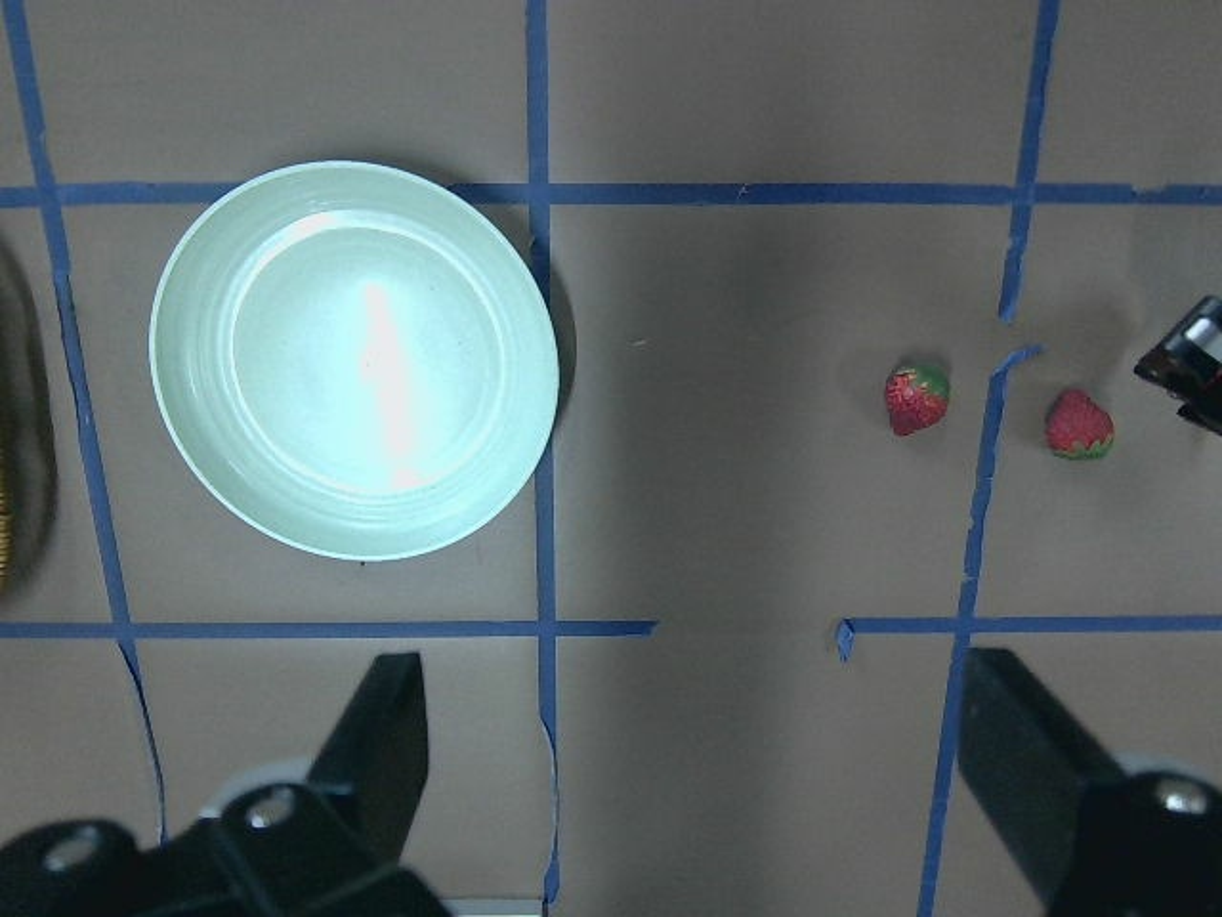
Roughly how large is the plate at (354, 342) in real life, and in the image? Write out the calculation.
Physical span ≈ 19.6 cm
Opposite edges: (151, 361), (556, 361)
Span in the image = 556 - 151 = 405 px
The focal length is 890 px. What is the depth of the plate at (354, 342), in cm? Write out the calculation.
Distance = focal length * physical span / span in the image = 890 * 19.6 / 405 = 43.1 cm
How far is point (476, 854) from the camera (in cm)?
55.4
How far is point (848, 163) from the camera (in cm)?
43.5
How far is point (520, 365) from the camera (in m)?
0.449
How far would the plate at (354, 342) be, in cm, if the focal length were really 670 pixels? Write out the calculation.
Distance = focal length * physical span / span in the image = 670 * 19.6 / 405 = 32.4 cm
